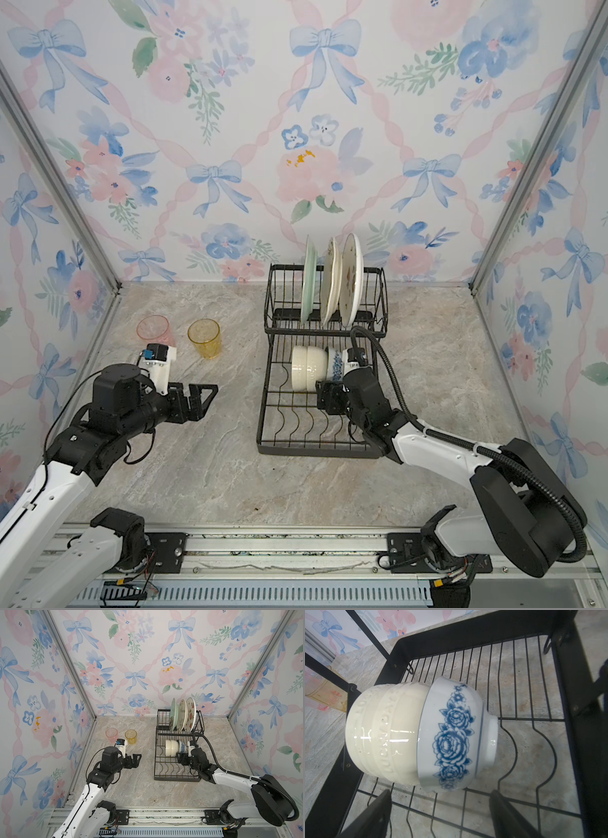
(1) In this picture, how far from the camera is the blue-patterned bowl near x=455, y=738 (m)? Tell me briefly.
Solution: Roughly 0.092 meters from the viewpoint.
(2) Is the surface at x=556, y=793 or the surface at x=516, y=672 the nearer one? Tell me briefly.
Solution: Going with the surface at x=556, y=793.
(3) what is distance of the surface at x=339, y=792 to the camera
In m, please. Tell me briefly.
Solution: It's 0.162 meters away.
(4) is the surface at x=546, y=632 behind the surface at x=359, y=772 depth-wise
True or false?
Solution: True
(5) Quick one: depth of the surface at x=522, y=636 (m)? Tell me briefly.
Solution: Depth: 0.235 meters.
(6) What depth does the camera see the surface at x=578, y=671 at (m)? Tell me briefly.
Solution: It's about 0.145 meters away.
